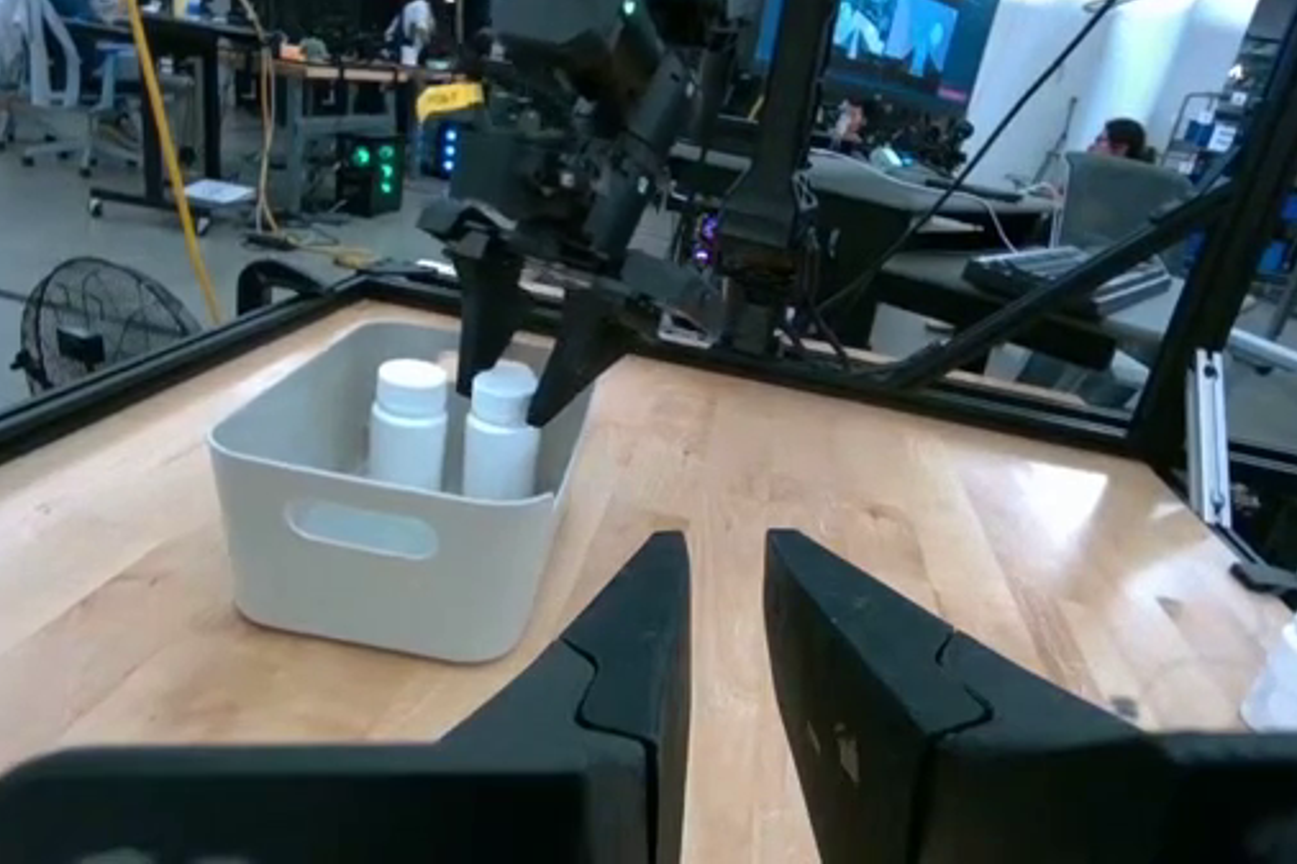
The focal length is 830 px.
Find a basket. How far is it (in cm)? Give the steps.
Pixel: (375, 565)
Edges: (210, 448), (560, 518)
Apparent span = √((560 − 210)² + (518 − 448)²) = 357 px
True span ≈ 13.5 cm
Distance from the camera = focal length × true span ÷ apparent span = 830 × 13.5 ÷ 357 = 31.4 cm
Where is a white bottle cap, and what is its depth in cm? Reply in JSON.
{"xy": [508, 385], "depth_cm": 44.0}
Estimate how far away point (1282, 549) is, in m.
0.725
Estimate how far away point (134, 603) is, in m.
0.346
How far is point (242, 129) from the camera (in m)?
3.703
